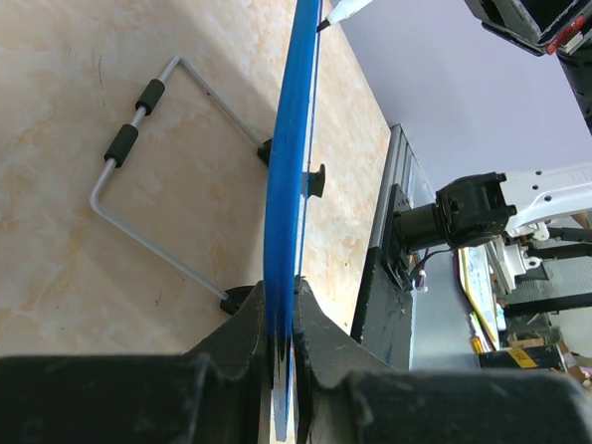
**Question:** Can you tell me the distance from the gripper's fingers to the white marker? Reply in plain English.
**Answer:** The Euclidean distance from the gripper fingertips to the white marker is 12.9 cm.

